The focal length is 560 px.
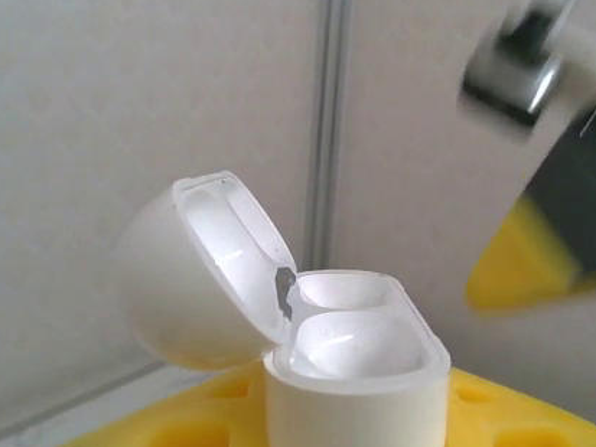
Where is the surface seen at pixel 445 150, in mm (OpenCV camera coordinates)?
(211, -104, 792)

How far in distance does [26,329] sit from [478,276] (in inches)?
21.96

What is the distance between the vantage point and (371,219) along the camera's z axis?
0.900 metres

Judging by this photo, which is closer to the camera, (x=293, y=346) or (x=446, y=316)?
(x=293, y=346)

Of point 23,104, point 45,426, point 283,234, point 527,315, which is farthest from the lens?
point 283,234

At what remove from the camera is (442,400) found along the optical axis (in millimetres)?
59

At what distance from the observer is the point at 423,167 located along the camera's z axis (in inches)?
32.25

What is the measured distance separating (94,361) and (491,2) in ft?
2.208

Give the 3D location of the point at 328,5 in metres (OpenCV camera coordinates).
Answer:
(0.046, -0.325, 0.835)

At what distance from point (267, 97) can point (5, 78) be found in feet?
1.151

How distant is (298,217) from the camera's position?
92.8cm

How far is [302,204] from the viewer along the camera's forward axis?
93.0cm

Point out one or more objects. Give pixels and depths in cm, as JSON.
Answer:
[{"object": "charging case", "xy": [355, 434], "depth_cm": 5.5}]

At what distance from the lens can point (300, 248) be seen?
95.7 centimetres

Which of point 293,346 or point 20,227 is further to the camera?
point 20,227

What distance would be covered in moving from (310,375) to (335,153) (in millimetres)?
859

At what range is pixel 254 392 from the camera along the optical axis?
0.077 m

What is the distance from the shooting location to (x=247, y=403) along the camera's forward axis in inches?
2.91
